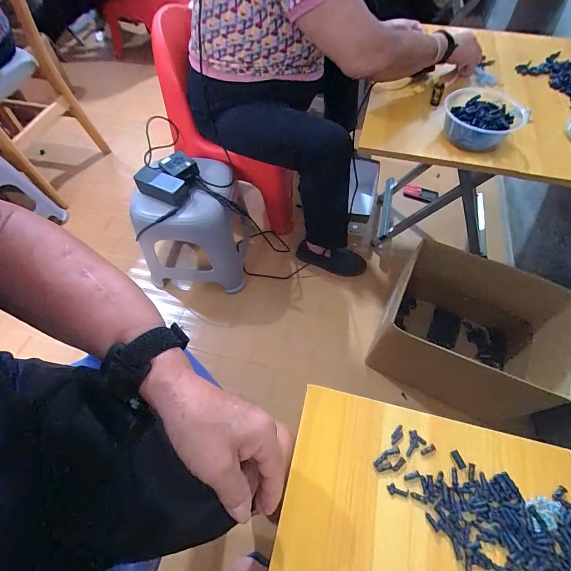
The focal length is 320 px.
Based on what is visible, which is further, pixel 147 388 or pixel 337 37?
pixel 337 37

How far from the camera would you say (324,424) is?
0.374m

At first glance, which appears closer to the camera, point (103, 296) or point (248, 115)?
point (103, 296)

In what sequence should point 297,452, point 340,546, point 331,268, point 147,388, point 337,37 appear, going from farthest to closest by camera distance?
point 331,268, point 337,37, point 297,452, point 340,546, point 147,388

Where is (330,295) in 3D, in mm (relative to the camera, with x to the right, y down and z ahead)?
(143, 32, 1036)

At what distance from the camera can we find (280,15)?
741 mm

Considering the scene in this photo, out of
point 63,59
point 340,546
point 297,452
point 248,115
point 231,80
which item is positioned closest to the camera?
point 340,546

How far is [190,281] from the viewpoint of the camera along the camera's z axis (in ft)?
3.368

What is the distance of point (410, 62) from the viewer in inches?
27.07

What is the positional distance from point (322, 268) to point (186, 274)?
442mm

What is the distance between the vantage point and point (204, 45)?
31.87 inches

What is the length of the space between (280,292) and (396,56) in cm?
67.8

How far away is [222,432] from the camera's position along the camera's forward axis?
0.818ft

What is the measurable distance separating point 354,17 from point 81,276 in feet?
2.211

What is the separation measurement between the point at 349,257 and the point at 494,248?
0.642 meters

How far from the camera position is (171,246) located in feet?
4.026

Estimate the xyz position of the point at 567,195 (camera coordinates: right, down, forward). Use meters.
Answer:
(0.826, -0.263, 0.947)

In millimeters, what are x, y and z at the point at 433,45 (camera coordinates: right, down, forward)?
(310, -503, 676)

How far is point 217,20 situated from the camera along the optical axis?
776 mm

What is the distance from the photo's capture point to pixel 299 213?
1.115 metres

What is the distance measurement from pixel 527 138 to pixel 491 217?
2.233 feet

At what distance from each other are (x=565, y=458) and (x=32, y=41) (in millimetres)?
1853

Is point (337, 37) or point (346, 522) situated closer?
point (346, 522)
